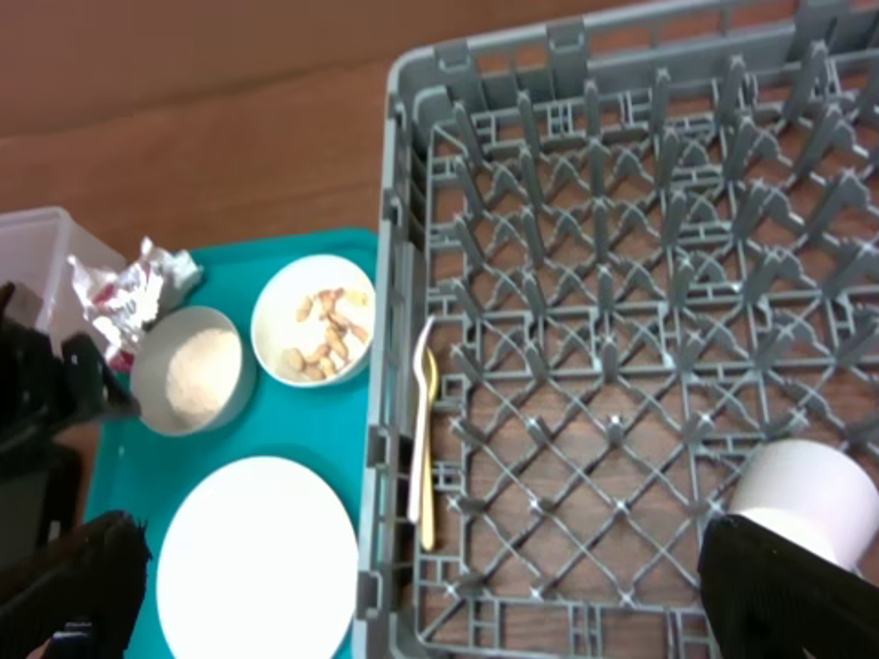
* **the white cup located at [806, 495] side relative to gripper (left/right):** Right
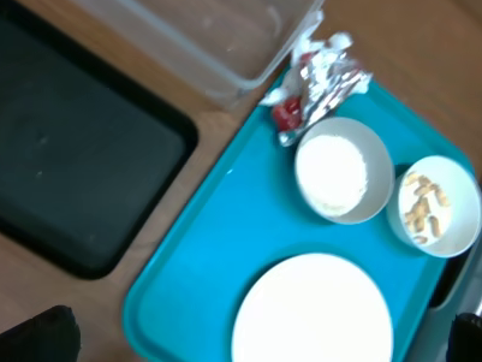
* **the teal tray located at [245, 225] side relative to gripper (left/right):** Left
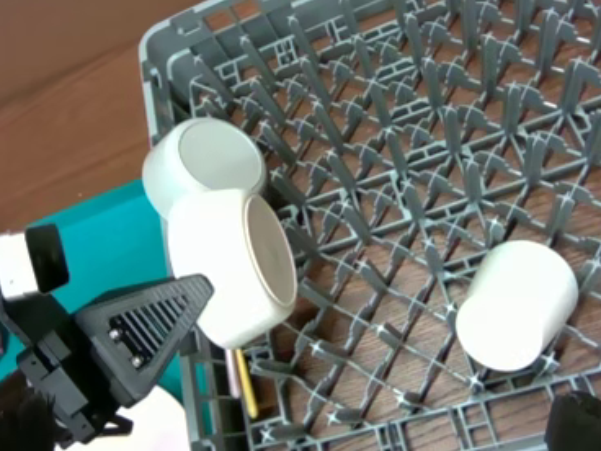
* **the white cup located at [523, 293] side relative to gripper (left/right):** Right
